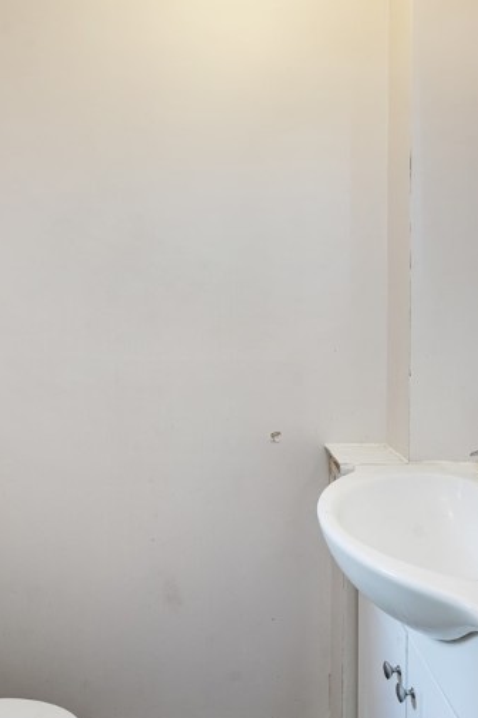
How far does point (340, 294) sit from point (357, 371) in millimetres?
214

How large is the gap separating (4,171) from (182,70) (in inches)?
21.8

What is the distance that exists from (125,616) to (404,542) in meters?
0.84

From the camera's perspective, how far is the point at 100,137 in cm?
142

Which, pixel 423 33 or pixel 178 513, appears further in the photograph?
pixel 178 513

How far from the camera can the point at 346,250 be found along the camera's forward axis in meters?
1.47

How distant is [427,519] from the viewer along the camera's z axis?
45.8 inches

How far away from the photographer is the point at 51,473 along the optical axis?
1509 mm

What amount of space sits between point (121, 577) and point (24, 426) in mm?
492

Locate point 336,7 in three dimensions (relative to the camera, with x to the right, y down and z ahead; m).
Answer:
(0.26, -0.94, 1.40)

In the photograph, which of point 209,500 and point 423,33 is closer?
point 423,33

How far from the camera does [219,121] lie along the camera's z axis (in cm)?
142

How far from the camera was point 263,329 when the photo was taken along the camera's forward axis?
4.87 feet

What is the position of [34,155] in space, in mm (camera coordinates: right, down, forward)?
(-555, -552, 1422)

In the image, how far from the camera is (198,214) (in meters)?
1.45

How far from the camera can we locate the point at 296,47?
1.41 meters

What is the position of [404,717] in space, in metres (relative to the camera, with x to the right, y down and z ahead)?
(0.30, 0.64, 1.06)

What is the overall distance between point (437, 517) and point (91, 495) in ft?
2.91

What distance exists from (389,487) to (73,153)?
1147 mm

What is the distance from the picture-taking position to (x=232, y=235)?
1455mm
